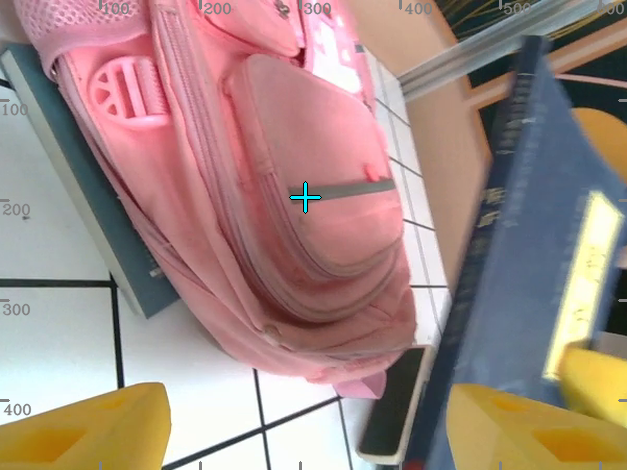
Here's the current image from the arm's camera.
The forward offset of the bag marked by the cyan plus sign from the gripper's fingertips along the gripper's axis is 16 cm.
